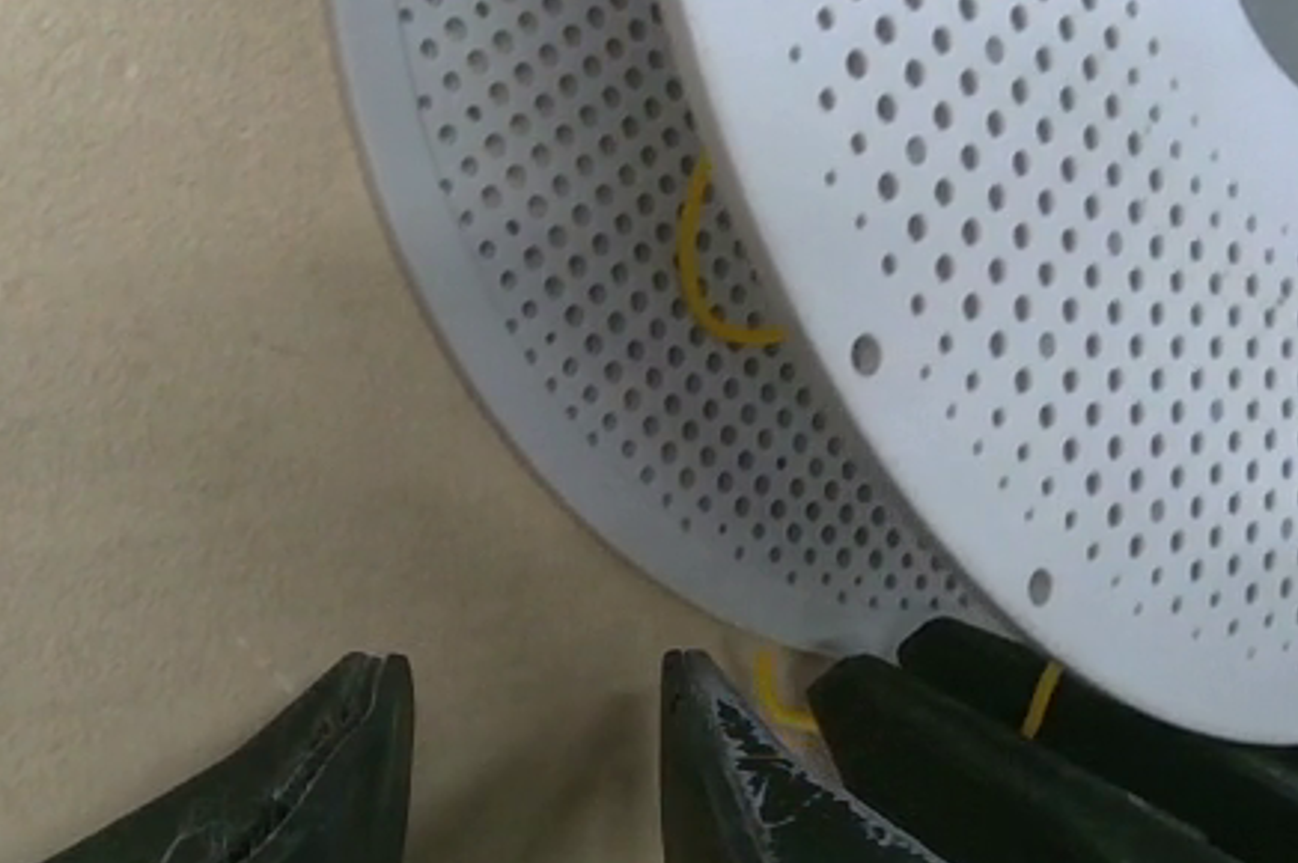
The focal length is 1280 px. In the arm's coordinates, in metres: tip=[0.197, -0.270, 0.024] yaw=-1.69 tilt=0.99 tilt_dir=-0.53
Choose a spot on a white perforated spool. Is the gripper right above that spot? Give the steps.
White perforated spool: at (1233, 328)
Spot straight below the gripper: (473, 670)
Offset right in the image ≈ 0.053 m
Offset up in the image ≈ 0.039 m
Image right, in the arm's axes = (cos(yaw), sin(yaw)) = (cos(-1.69), sin(-1.69)) = (-0.119, -0.993)
Image up, in the arm's axes = (-sin(yaw), cos(yaw)) = (0.993, -0.119)
Move = offset right × image right + offset up × image up = 0.053 × (-0.119, -0.993) + 0.039 × (0.993, -0.119) = (0.032, -0.057) m
Goal = tip + move = (0.197, -0.270) + (0.032, -0.057) = (0.229, -0.327) m
Length of the move = √(0.032² + (-0.057)²) = 0.065 m
Lined up (within 0.02 m)? 0.065 ≥ 0.02, so no
